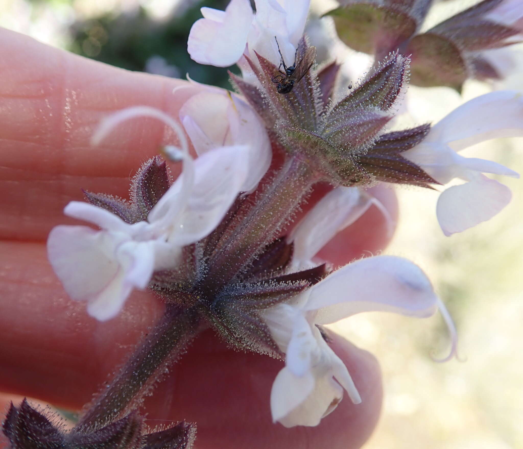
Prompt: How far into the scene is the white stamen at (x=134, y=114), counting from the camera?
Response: 65 millimeters

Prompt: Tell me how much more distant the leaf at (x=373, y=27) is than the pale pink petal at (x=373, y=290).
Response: 20 millimeters

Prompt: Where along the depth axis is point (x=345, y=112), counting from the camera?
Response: 78 millimeters

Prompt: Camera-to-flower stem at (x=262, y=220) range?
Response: 84 millimeters

